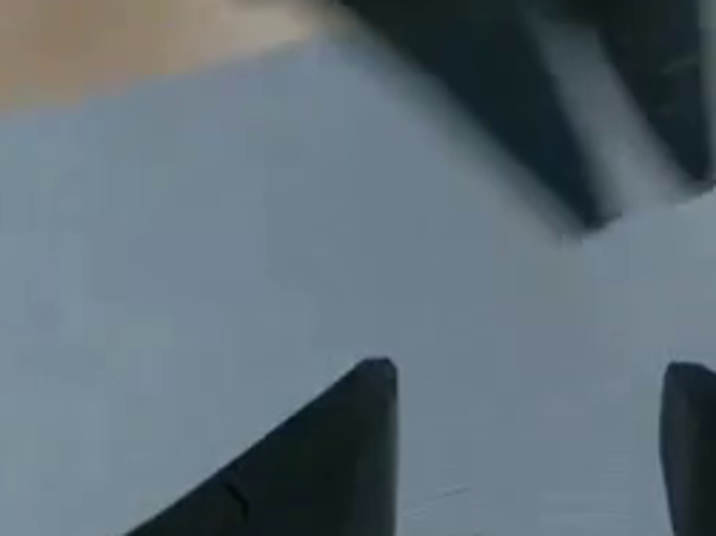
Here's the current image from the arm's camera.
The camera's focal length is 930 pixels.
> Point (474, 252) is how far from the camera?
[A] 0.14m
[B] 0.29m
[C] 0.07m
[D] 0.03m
B
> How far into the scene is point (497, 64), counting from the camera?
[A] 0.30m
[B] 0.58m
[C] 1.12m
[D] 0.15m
D
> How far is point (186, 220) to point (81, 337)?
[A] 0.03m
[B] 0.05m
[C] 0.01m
B
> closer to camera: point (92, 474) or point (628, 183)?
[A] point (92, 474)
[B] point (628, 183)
A
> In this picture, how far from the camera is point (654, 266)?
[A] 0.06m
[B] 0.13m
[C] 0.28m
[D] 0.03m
C
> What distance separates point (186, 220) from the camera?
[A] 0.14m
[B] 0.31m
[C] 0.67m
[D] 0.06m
B
